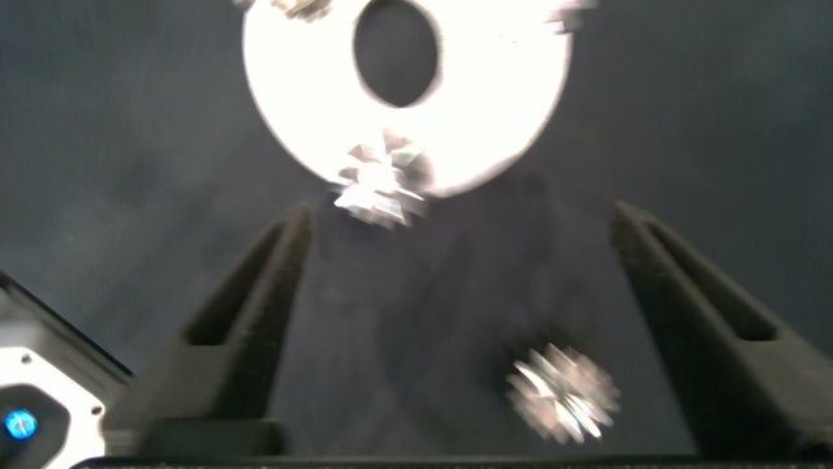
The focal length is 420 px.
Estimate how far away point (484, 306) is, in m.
0.241
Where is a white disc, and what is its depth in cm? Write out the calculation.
Location: (478, 116)
Opposite edges: (254, 98), (557, 98)
Span in pixels = 557 - 254 = 303 px
Physical span ~ 15.0 cm
Distance from the camera = focal length * physical span / span in pixels = 420 * 15.0 / 303 = 20.8 cm
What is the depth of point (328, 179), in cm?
22.0
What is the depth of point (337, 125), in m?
0.212
